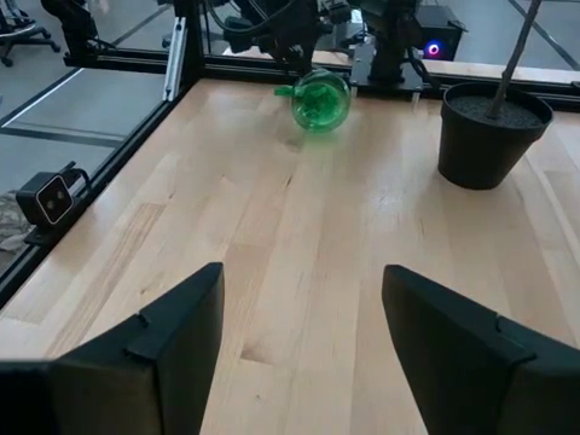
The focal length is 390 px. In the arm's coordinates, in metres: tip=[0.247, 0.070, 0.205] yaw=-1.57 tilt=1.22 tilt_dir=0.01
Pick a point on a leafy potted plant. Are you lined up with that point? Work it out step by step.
Leafy potted plant: at (497, 119)
Where the gripper would land if it went straight down: below the picture
Error right in the picture ≈ 0.246 m
Error up in the picture ≈ 0.345 m
Picture right, in the arm's axes = (cos(yaw), sin(yaw)) = (cos(-1.57), sin(-1.57)) = (0.001, -1.000)
Picture up, in the arm's axes = (-sin(yaw), cos(yaw)) = (1.000, 0.001)
Move = error right · picture right + error up · picture up = 0.246 · (0.001, -1.000) + 0.345 · (1.000, 0.001) = (0.345, -0.246) m
New position = tip + move = (0.247, 0.070) + (0.345, -0.246) = (0.592, -0.176) m
Distance to move = √(0.345² + (-0.246)²) = 0.424 m
Lined up (within 0.02 m)? 0.424 ≥ 0.02, so no
